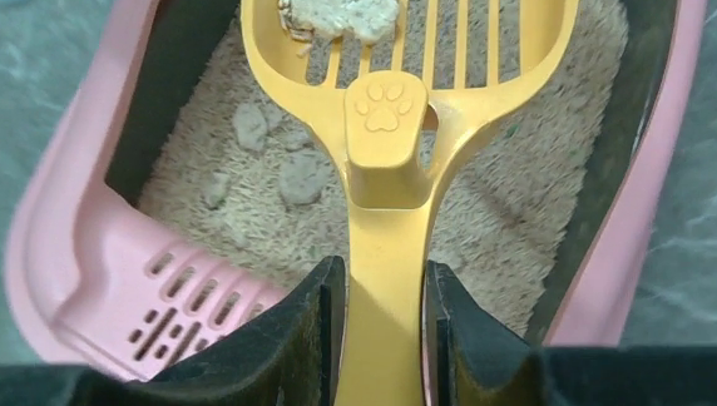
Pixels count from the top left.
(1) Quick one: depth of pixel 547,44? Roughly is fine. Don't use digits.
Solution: sixteen centimetres
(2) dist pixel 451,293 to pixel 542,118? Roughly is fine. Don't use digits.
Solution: twenty-four centimetres
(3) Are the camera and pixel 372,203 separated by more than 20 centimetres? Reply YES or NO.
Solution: NO
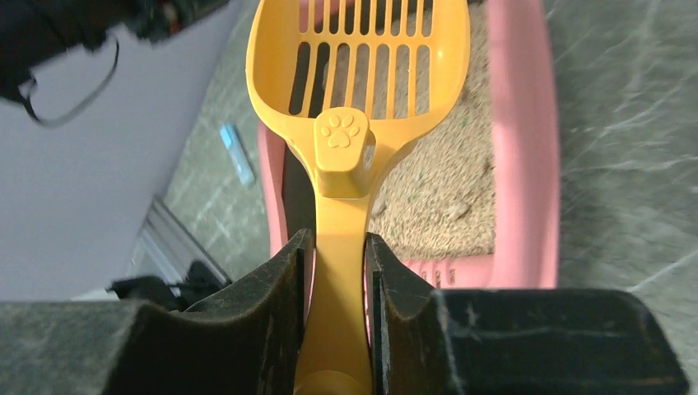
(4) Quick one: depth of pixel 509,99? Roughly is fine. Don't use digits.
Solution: twenty-four centimetres
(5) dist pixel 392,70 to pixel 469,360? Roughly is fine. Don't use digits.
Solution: seventeen centimetres
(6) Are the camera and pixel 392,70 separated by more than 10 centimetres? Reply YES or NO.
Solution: YES
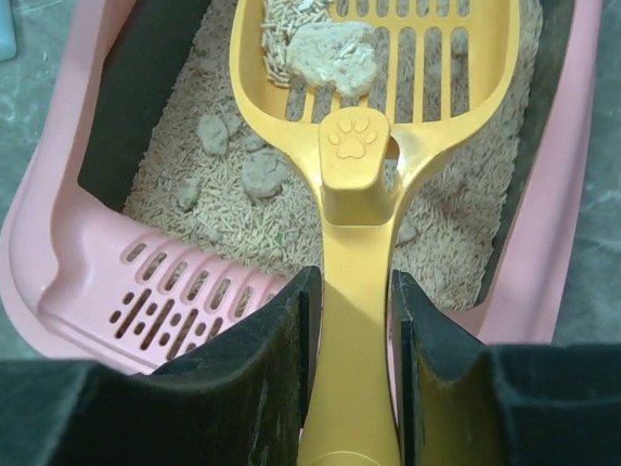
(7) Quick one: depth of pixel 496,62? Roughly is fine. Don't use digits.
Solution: sixteen centimetres
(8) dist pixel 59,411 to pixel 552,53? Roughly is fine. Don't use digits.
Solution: thirty-one centimetres
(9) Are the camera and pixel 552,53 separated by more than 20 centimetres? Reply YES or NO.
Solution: YES
